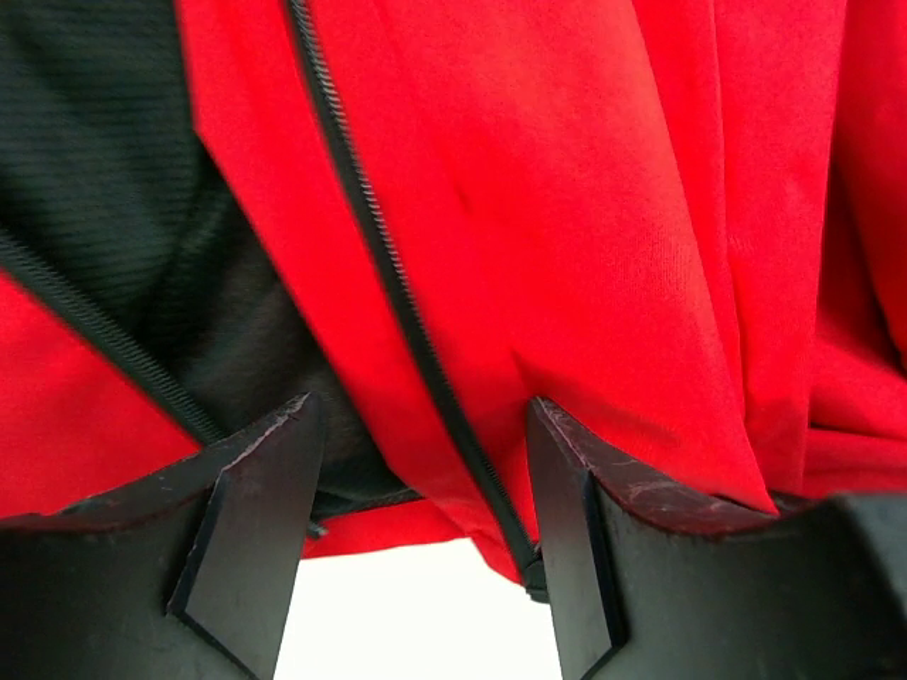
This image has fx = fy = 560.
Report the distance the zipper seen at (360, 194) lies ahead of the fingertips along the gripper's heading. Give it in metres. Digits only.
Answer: 0.021
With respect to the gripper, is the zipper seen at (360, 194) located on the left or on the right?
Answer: left
